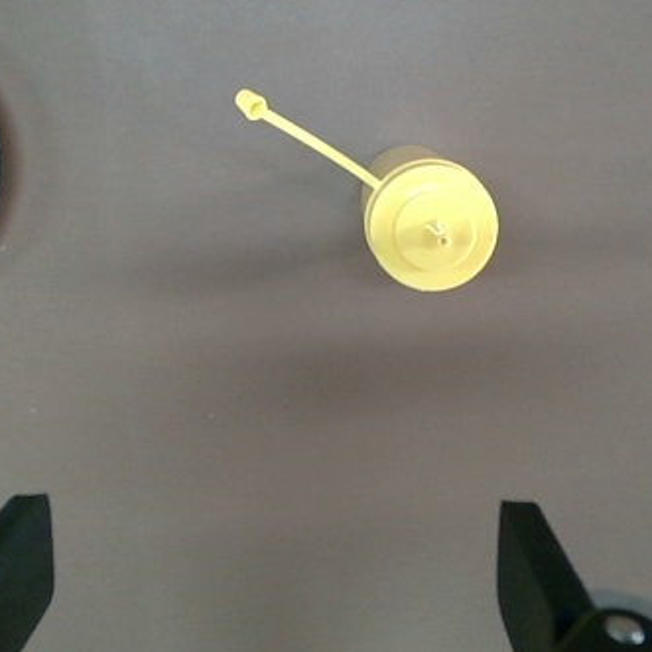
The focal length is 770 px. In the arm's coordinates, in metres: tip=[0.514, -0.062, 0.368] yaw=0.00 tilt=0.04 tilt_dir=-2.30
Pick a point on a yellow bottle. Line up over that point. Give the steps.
Yellow bottle: pixel (428, 223)
Where the gripper would land: (325, 249)
Gap right in the picture ≈ 0.053 m
Gap up in the picture ≈ 0.039 m
Picture right, in the arm's axes = (cos(yaw), sin(yaw)) = (cos(0.00), sin(0.00)) = (1.000, 0.000)
Picture up, in the arm's axes = (-sin(yaw), cos(yaw)) = (0.000, 1.000)
Move = gap right * picture right + gap up * picture up = 0.053 * (1.000, 0.000) + 0.039 * (0.000, 1.000) = (0.053, 0.039) m
Goal = tip + move = (0.514, -0.062) + (0.053, 0.039) = (0.567, -0.023) m
Distance to move = sqrt(0.053^2 + 0.039^2) = 0.066 m
Lined up to begin with (within 0.02 m)? 0.066 >= 0.02, so no
